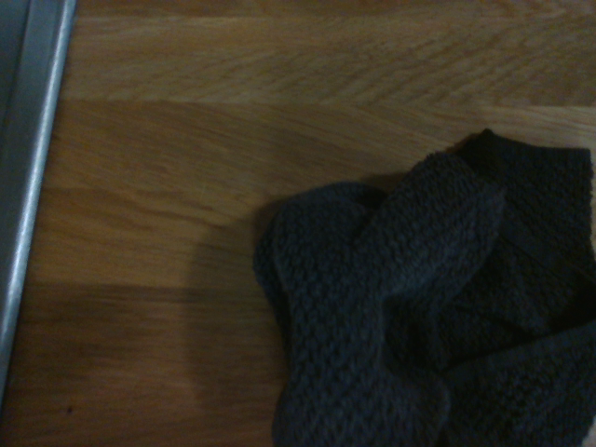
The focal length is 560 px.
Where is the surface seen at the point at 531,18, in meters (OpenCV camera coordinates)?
(0.126, -0.112, 0.308)

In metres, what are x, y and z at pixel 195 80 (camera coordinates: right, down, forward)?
(-0.057, -0.081, 0.317)

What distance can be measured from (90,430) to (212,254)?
10.5 cm

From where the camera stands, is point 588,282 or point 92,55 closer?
point 588,282

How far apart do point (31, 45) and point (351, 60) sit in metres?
0.18

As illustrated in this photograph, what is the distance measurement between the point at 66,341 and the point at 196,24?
0.615 ft

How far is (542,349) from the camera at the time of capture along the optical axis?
0.802 ft

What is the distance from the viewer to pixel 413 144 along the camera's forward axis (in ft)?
0.98

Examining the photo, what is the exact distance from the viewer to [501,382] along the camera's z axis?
0.786ft

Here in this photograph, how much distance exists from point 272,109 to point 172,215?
7.9 centimetres

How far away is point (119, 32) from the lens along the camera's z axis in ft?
1.08

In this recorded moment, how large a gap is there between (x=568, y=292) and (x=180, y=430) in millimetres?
195

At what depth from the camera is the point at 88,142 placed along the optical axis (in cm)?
31.5

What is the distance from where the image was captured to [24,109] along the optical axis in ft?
1.01

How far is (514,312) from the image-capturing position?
255mm

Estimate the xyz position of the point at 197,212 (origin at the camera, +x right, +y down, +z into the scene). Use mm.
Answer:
(-53, -6, 300)

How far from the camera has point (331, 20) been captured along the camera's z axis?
31.8cm

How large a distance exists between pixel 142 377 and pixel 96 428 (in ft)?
0.11

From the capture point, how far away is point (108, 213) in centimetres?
30.4

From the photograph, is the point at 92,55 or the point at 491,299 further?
the point at 92,55
